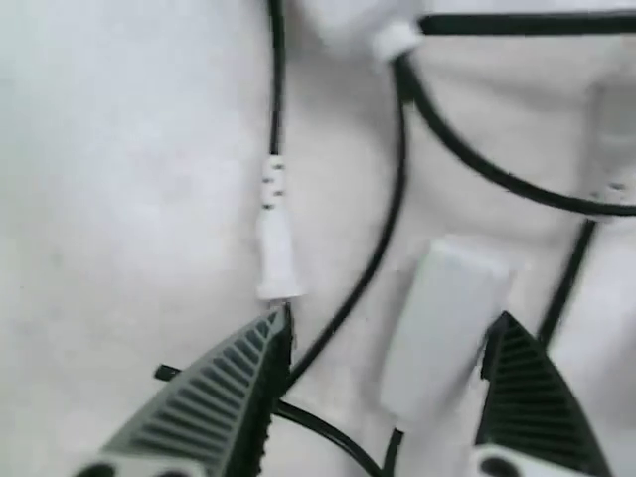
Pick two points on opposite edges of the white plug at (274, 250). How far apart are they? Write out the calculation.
Physical size ≈ 3.9 cm
Edge pixels: (263, 174), (281, 297)
Size in pixels = sqrt((281 - 263)^2 + (297 - 174)^2) = 124 px
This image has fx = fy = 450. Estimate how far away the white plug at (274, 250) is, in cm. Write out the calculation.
Distance = focal length * physical size / size in pixels = 450 * 3.9 / 124 = 14.2 cm
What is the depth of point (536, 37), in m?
0.120
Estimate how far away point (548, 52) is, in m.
0.121
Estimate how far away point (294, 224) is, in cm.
13.6
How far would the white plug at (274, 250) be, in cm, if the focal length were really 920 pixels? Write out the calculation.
Distance = focal length * physical size / size in pixels = 920 * 3.9 / 124 = 28.9 cm
